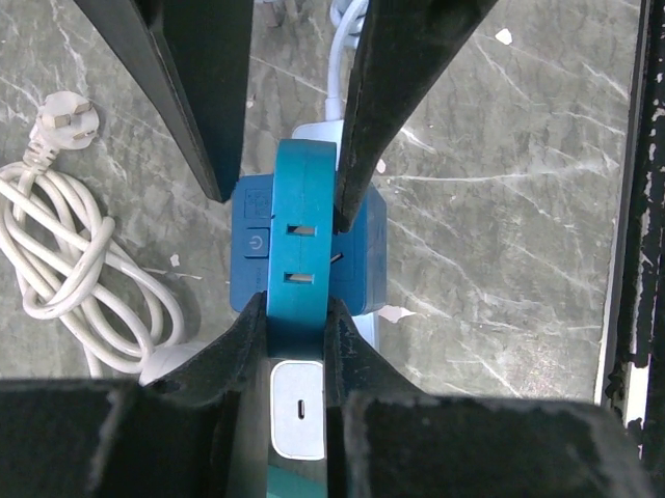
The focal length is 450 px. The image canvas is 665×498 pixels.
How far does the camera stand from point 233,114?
0.400 feet

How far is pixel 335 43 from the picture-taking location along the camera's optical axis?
271mm

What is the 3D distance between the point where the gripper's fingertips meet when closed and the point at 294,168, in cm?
5.0

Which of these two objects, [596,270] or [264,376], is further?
[596,270]

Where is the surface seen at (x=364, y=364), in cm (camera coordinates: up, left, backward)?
(-2.3, -0.6, -8.9)

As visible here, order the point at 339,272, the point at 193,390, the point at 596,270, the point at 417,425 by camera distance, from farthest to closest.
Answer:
the point at 596,270
the point at 339,272
the point at 193,390
the point at 417,425

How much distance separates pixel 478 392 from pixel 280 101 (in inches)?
8.37

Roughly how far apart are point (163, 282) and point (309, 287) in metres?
0.195

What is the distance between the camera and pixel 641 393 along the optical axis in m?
0.241

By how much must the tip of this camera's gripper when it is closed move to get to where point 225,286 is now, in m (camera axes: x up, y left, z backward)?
(-0.005, 0.057, -0.130)

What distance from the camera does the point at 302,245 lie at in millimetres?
118

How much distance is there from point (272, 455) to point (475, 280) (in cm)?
15.7

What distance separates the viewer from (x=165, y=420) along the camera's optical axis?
0.041m

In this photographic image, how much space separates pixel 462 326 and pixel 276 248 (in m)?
0.171

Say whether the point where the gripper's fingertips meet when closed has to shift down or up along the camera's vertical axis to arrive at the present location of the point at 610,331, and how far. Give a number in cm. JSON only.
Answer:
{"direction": "down", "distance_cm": 2.7}

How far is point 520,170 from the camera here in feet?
0.858

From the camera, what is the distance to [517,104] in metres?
0.265

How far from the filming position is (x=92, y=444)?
31 mm

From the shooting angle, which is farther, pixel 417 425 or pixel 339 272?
pixel 339 272

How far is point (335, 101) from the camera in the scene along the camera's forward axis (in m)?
0.274

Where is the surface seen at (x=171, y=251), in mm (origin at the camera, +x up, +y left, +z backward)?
(-2, 104, -286)

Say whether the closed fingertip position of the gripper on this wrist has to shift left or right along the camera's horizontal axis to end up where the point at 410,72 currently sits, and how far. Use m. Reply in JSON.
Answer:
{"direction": "right", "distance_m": 0.023}

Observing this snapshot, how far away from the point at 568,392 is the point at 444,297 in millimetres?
84

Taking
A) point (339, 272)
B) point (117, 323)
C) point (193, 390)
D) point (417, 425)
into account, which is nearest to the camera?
point (417, 425)

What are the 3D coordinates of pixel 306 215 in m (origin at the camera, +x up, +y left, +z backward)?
(0.009, 0.007, -0.118)

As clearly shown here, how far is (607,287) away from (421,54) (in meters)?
0.228
